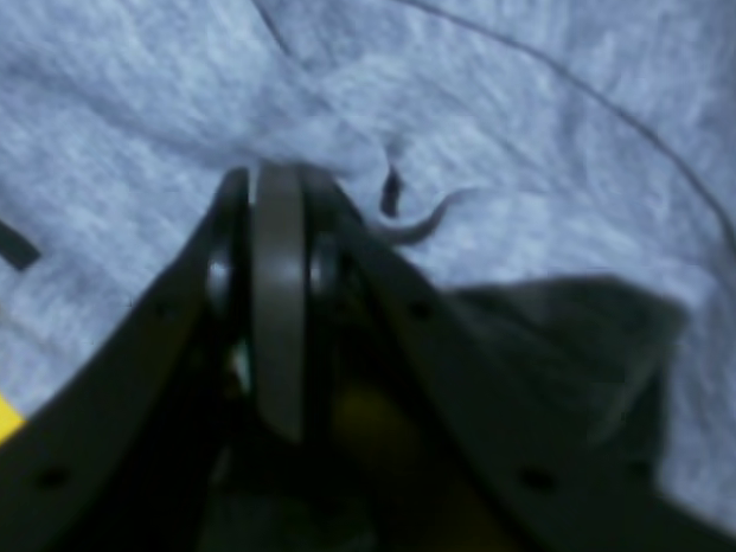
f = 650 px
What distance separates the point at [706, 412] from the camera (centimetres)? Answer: 11.6 centimetres
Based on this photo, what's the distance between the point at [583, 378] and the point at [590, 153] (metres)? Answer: 0.039 metres
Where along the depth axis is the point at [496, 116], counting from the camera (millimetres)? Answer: 116 millimetres
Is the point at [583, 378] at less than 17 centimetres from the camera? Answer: Yes
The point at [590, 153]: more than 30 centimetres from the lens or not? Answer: No
